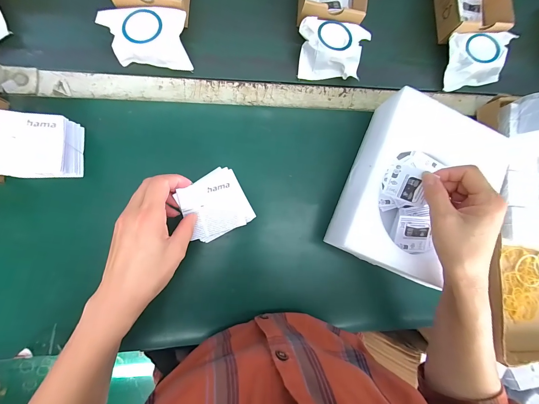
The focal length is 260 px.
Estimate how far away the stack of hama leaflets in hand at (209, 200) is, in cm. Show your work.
Endpoints: (191, 240), (252, 208)
True span ≈ 9.0 cm
Span in pixels = sqrt((252 - 191)^2 + (240 - 208)^2) = 69 px
Depth = focal length * true span / span in pixels = 260 * 9.0 / 69 = 33.9 cm
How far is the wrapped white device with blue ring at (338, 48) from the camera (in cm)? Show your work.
Endpoints: (299, 33), (370, 33)
True span ≈ 11.2 cm
Span in pixels = 370 - 299 = 71 px
Depth = focal length * true span / span in pixels = 260 * 11.2 / 71 = 41.0 cm
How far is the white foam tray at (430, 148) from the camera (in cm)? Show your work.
Endpoints: (455, 110), (386, 269)
True span ≈ 25.5 cm
Span in pixels = sqrt((455 - 386)^2 + (269 - 110)^2) = 173 px
Depth = focal length * true span / span in pixels = 260 * 25.5 / 173 = 38.3 cm
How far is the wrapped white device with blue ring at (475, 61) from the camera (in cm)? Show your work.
Endpoints: (449, 37), (517, 37)
True span ≈ 11.5 cm
Span in pixels = 517 - 449 = 68 px
Depth = focal length * true span / span in pixels = 260 * 11.5 / 68 = 44.0 cm
